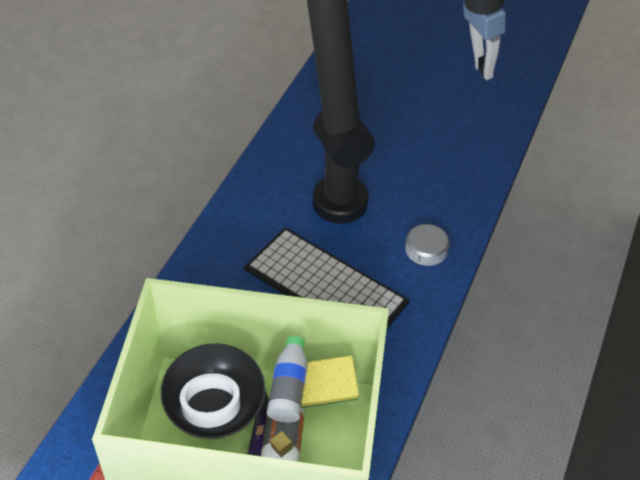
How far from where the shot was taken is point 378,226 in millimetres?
1959

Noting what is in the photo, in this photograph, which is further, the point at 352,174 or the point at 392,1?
the point at 392,1

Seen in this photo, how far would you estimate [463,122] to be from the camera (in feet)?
7.12

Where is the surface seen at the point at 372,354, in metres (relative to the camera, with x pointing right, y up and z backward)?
(0.089, -0.195, -1.636)

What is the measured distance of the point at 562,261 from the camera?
2.95m

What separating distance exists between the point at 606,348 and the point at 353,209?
3.117 ft

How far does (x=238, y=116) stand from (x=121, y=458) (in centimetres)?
207.6

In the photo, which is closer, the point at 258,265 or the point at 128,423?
the point at 128,423

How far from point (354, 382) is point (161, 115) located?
2.03 metres

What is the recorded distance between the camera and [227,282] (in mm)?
1856

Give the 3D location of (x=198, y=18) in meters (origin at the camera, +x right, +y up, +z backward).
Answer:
(-0.470, 0.856, -3.714)

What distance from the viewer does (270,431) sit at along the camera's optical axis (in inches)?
59.01

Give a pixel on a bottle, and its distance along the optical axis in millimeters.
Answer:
(288, 382), 1472 millimeters

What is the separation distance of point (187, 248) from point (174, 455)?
1.978ft

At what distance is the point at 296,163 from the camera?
2.07 meters

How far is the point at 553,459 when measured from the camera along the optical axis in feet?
8.24

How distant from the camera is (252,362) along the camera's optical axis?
151.4 centimetres

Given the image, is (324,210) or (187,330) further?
(324,210)
